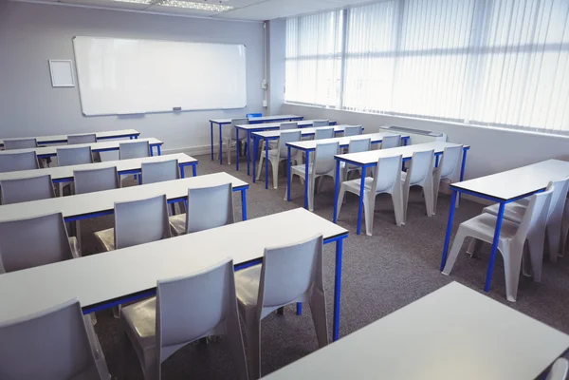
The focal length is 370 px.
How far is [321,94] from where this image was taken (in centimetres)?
798

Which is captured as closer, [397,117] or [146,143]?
[146,143]

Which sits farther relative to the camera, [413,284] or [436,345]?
[413,284]

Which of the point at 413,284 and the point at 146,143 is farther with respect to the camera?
the point at 146,143

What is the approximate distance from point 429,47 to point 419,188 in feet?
7.06

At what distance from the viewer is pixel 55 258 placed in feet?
7.79

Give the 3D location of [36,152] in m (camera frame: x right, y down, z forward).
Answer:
(-3.15, -0.48, 4.71)

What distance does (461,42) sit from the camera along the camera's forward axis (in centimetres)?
519

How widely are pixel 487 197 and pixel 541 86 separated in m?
2.44

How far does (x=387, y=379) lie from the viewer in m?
1.10

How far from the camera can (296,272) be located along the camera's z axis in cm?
192

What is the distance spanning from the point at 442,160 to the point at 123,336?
402 cm

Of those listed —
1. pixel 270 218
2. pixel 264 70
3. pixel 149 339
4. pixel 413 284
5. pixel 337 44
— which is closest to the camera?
pixel 149 339

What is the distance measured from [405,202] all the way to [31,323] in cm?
399

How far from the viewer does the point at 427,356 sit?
47.1 inches

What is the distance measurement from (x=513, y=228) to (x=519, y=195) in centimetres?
33

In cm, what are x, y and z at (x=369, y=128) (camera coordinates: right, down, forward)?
(154, -111, 675)

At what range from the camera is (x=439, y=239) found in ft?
13.1

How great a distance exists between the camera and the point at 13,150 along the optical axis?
14.8ft

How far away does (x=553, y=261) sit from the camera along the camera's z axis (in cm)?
353

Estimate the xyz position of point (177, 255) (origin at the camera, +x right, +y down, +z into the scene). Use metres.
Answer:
(-0.56, 0.34, 1.96)

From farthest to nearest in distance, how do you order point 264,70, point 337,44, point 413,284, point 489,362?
point 264,70
point 337,44
point 413,284
point 489,362

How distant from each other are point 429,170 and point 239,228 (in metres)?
3.04
